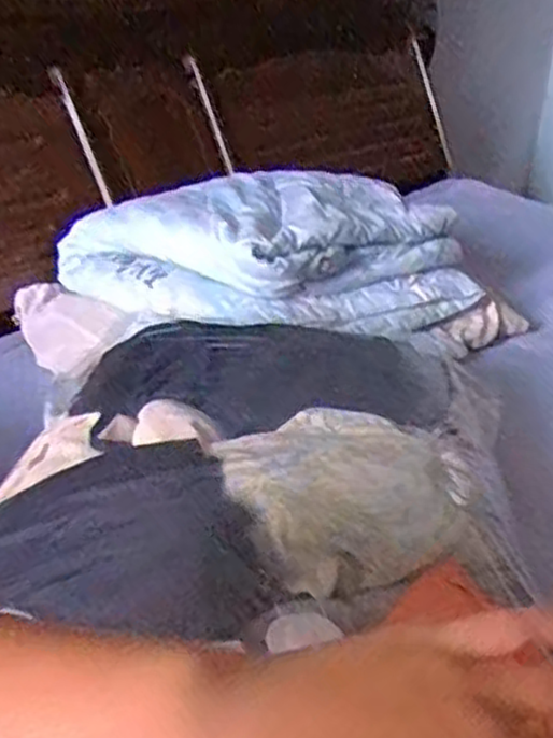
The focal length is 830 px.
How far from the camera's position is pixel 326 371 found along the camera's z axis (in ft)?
2.644

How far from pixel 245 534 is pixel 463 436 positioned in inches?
9.99

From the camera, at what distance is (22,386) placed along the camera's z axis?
1.092m

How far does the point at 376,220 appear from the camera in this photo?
1.153m

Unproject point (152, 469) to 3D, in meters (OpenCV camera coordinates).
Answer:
(-0.095, 0.078, 0.644)

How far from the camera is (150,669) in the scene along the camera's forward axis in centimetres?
22.2

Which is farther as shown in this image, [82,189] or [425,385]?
[82,189]

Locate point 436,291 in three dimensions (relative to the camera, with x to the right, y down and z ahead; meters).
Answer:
(0.230, -0.111, 1.196)

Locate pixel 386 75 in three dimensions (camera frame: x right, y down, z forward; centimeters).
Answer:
(25.0, -65.3, 191.6)

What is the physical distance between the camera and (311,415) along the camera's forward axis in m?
0.718

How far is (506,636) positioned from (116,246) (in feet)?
3.076

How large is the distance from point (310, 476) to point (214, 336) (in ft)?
0.897

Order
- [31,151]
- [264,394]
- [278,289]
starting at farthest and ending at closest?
[31,151] > [278,289] > [264,394]

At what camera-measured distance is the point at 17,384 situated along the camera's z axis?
1.089 m

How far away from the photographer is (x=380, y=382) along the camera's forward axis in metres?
0.813

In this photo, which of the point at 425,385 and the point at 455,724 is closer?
the point at 455,724

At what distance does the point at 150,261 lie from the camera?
1.063 metres

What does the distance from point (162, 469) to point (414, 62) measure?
157.1 centimetres

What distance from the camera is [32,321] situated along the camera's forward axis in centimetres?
113.0

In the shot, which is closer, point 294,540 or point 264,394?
point 294,540

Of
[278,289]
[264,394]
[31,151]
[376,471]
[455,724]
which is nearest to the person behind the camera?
[455,724]

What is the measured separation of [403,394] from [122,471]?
30.4 centimetres

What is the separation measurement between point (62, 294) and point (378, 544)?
706 millimetres
